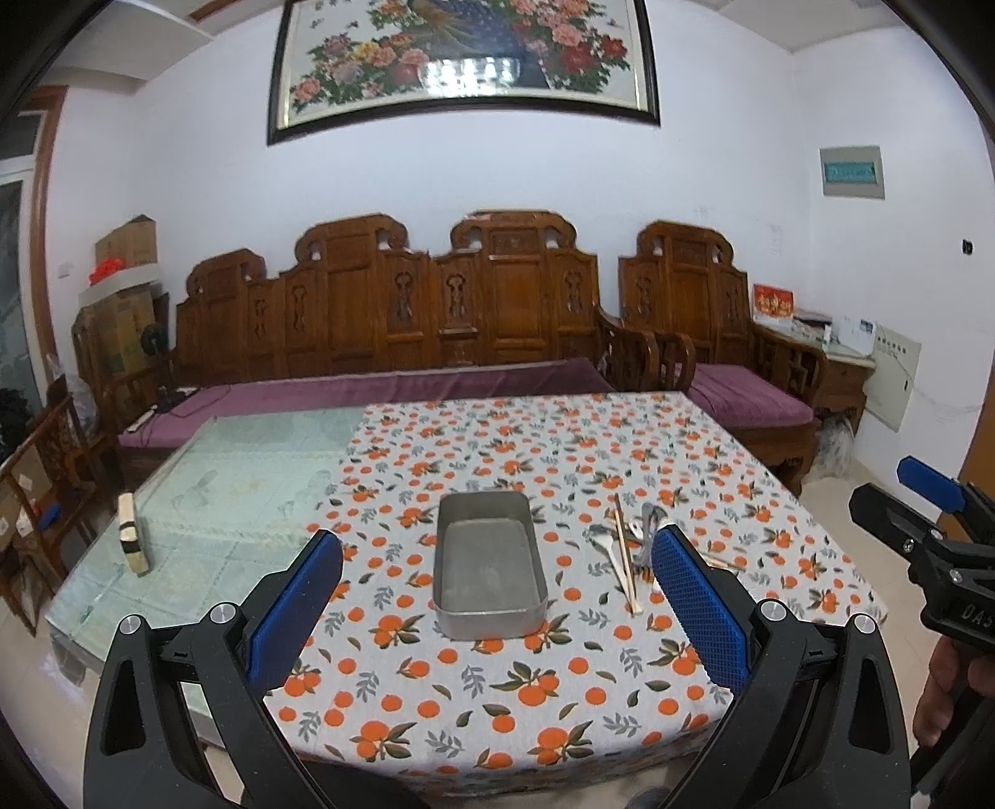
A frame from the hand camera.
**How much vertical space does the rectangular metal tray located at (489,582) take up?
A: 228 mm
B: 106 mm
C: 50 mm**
C

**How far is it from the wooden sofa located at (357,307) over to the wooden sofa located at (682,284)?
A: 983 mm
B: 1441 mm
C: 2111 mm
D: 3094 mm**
B

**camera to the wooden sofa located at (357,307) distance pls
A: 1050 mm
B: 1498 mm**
B

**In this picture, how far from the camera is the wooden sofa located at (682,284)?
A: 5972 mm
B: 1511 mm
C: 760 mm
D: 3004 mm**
B

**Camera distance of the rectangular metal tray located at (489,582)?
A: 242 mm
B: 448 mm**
B

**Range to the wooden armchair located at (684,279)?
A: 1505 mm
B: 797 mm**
A

